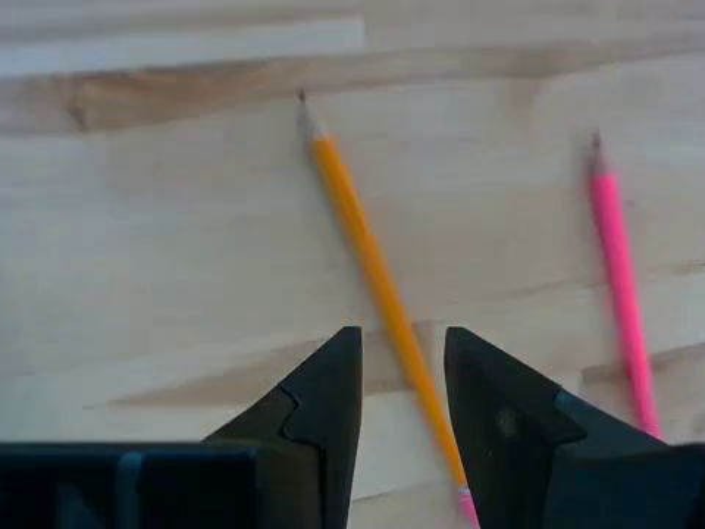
How far from the camera would you say the surface at 558,50 is?
(A) 15.3 cm
(B) 3.4 cm
(C) 1.6 cm
(D) 7.2 cm
(A)
For this photo, is the surface at 583,372 or the surface at 187,331 closer to the camera?
(A) the surface at 187,331
(B) the surface at 583,372
(A)
How far is the surface at 620,50 from where the picture was taken?
(A) 15.8 cm
(B) 7.8 cm
(A)
Measure how far the surface at 620,50 and the surface at 583,372 are from each other.
(A) 13.1 cm
(B) 7.5 cm
(C) 4.3 cm
(A)
How far do you reckon the surface at 187,331 is from the surface at 193,371?
1.6 cm.
Estimate the camera's range to the surface at 193,371.
(A) 16.7 cm
(B) 10.0 cm
(A)
How far is it from the surface at 558,50 over to the surface at 376,376?
(A) 13.2 cm
(B) 22.6 cm
(A)
